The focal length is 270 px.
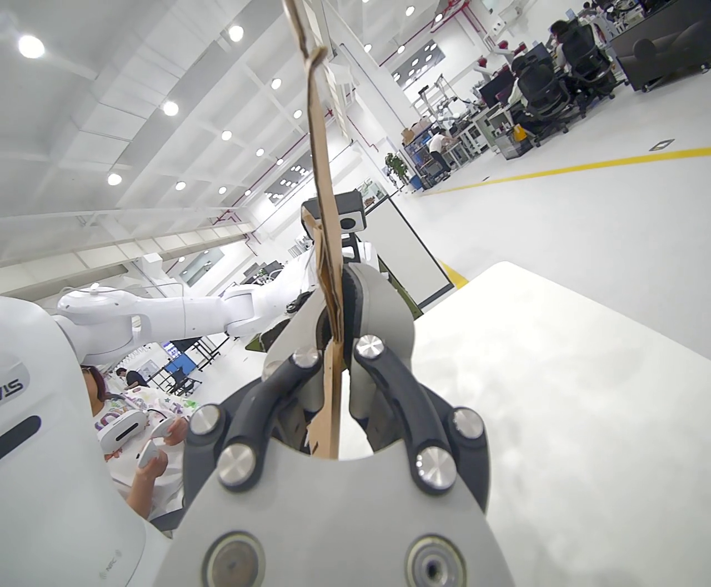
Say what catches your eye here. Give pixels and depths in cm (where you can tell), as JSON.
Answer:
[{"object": "carton", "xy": [321, 165]}, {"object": "tabletop", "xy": [556, 388], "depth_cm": 31.6}]

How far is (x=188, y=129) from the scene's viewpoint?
15.794 feet

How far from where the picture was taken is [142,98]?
3.845m

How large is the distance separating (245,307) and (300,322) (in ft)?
1.699

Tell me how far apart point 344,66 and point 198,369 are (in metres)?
6.578

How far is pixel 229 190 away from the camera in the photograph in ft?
22.913

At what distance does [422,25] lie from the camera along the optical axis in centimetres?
566.3

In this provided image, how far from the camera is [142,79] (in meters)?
3.620

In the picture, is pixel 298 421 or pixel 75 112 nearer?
pixel 298 421

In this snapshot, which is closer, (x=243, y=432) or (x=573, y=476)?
(x=243, y=432)

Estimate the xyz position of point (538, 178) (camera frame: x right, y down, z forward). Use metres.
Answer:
(1.771, -0.947, 2.379)

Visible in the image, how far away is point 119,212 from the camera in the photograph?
4799mm

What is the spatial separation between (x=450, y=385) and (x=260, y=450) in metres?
0.457

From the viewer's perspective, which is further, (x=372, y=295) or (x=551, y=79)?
(x=551, y=79)

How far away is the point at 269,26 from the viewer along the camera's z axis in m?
4.030

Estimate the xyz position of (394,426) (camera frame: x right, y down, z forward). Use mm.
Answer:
(12, 40, 71)

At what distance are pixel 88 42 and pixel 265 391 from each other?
506.4 centimetres

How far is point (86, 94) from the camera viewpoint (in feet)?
10.896
